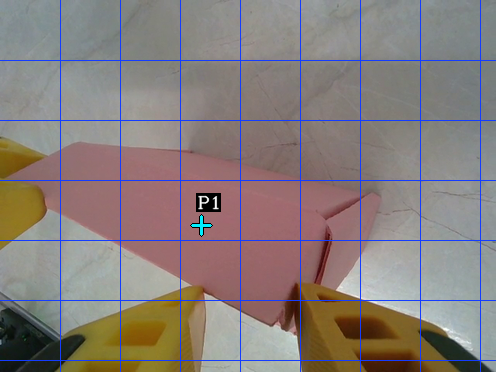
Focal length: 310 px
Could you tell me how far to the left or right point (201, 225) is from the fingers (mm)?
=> left by 17mm
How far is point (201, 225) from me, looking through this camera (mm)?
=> 107mm
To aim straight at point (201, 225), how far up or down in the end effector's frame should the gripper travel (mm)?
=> up by 13mm
